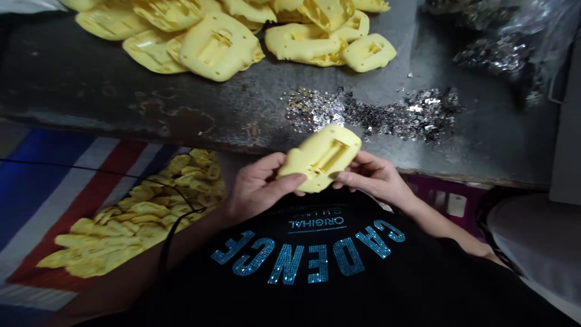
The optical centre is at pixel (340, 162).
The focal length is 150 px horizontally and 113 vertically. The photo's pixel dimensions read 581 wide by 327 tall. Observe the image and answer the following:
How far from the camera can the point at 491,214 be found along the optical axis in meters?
0.476

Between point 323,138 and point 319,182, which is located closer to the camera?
point 323,138

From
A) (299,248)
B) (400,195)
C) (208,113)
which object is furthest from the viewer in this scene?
(208,113)

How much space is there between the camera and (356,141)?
6.87 inches

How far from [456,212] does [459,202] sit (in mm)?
102

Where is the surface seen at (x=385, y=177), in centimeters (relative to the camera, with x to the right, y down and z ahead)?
(5.8, 2.6, 19.1)

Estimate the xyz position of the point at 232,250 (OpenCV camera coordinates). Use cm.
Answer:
(-10.3, 11.1, 14.0)

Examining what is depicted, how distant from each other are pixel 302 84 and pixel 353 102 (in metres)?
0.095

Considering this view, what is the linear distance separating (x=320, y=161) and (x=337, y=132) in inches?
1.97

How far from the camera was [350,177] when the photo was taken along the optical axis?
178mm

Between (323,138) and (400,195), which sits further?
(400,195)

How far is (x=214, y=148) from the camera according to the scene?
22.8 cm

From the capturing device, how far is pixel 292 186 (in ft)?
0.541

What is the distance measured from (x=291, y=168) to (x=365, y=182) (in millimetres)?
91

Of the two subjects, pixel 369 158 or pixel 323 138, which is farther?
pixel 369 158

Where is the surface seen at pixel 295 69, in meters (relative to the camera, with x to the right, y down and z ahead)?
(-0.079, -0.213, 0.255)

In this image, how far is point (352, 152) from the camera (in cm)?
17.7

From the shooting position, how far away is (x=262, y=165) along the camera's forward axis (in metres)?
0.168

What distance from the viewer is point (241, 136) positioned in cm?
23.2

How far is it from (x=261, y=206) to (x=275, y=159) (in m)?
0.072

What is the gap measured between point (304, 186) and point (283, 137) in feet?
0.393

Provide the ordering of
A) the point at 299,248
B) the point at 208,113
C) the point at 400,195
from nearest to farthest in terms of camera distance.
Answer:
the point at 299,248, the point at 400,195, the point at 208,113

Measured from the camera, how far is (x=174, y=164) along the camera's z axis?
0.795 metres
